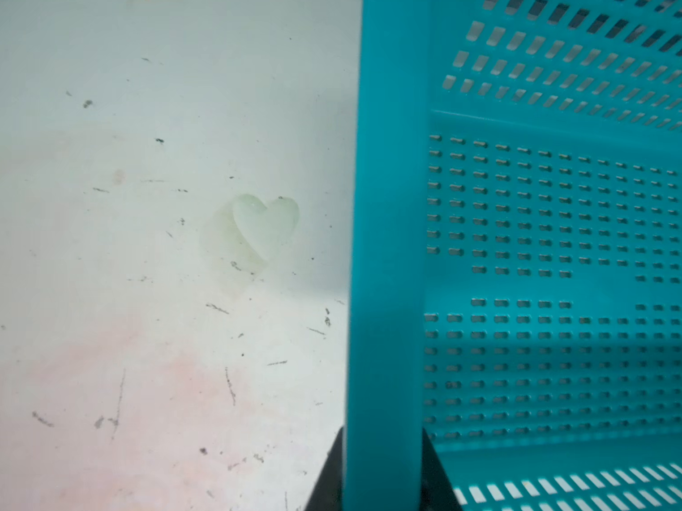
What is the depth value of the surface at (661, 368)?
6.9 inches
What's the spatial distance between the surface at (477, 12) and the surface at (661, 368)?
9.2 inches
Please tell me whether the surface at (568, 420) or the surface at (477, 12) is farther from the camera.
the surface at (568, 420)
